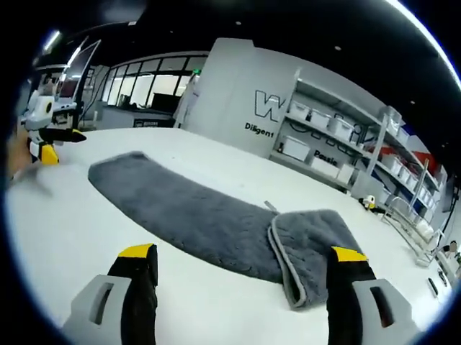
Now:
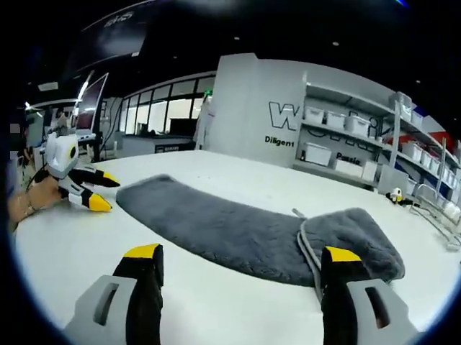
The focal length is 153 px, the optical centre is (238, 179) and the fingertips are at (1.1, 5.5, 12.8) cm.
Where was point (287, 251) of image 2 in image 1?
[257, 245]
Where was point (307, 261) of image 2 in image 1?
[277, 257]
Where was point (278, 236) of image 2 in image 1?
[249, 228]
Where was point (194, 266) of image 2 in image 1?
[164, 253]
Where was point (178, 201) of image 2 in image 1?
[151, 182]
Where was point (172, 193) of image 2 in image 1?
[145, 172]
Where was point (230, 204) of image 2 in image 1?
[203, 190]
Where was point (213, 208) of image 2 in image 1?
[186, 192]
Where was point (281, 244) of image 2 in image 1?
[252, 237]
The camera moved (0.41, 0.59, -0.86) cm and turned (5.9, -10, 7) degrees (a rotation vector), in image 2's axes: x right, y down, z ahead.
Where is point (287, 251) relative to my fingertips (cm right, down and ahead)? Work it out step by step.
Match in image 1: (257, 245)
Lens distortion: too large to triangulate
Depth by eye: about 19.2 cm
Right of the camera: about 6.8 cm
Down from the camera: about 10.3 cm
Offset = (right, down, depth) - fingertips = (6.8, 10.3, 19.2) - (1.1, 5.5, 12.8) = (5.7, 4.8, 6.4) cm
Is that point where the fingertips would close? no
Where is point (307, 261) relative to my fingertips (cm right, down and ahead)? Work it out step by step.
Match in image 1: (277, 257)
Lens distortion: too large to triangulate
Depth by eye: about 16.5 cm
Right of the camera: about 9.1 cm
Down from the camera: about 10.8 cm
Offset = (right, down, depth) - fingertips = (9.1, 10.8, 16.5) - (1.1, 5.5, 12.8) = (8.0, 5.3, 3.7) cm
Is that point where the fingertips would close? no
